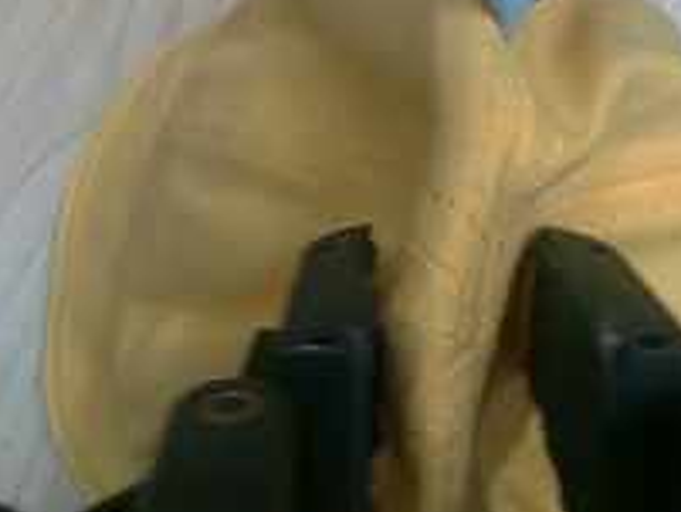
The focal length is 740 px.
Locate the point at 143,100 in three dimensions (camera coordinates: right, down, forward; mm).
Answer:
(-54, -43, 209)

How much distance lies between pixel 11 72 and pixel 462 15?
16.3 cm

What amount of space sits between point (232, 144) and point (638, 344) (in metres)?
0.105

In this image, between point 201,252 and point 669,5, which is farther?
point 669,5

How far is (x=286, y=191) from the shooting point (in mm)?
150

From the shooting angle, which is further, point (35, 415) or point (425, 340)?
point (35, 415)

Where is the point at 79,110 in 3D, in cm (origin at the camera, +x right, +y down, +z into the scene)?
(-7.4, -4.2, 21.6)

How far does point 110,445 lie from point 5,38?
0.120 metres

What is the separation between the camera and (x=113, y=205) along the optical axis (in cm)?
20.5

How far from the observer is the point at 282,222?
0.492 feet

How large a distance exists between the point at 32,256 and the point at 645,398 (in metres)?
0.182

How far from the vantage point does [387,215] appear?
0.136 m

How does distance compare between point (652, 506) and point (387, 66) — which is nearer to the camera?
point (652, 506)

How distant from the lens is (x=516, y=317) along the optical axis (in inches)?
4.28

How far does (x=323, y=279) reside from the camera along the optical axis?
3.70 inches

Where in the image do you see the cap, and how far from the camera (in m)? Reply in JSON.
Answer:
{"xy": [465, 303], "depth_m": 0.091}

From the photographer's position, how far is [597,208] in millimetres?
138

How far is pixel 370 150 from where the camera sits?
138mm
